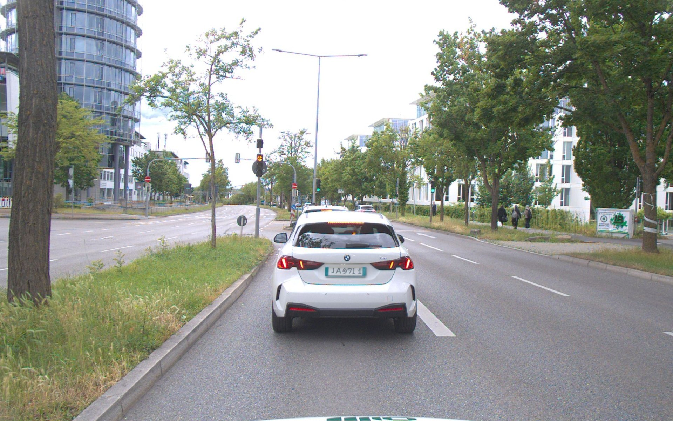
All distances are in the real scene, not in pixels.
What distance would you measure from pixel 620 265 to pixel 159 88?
13.0m

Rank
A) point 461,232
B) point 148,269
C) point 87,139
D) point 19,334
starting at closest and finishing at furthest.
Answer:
point 19,334 < point 148,269 < point 461,232 < point 87,139

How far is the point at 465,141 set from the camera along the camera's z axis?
35182 mm

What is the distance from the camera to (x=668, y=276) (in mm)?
12457

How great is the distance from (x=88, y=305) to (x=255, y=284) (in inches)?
219

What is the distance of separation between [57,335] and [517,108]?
16.7 meters

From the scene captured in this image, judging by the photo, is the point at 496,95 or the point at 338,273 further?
the point at 496,95

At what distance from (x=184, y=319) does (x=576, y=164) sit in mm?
30621

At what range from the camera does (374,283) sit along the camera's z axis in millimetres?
6483

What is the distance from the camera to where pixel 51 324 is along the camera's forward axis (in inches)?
205

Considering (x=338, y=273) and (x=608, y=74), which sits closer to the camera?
(x=338, y=273)

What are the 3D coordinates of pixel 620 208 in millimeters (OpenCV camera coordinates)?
(14709, 80, 29904)

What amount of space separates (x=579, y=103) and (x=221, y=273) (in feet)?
41.7

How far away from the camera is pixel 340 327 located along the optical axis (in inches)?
254

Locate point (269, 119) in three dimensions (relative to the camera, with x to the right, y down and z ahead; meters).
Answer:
(-2.02, -2.34, 15.82)

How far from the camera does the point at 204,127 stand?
1552 centimetres

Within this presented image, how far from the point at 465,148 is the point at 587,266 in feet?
56.2

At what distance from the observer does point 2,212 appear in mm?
51450

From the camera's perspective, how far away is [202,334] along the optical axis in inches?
261

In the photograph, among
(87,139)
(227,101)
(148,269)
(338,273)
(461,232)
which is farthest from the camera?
(87,139)

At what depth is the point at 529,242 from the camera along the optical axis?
2563 centimetres

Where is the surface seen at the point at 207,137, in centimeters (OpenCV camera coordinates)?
(-384, -189, 1612)

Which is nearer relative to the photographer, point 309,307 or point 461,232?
point 309,307
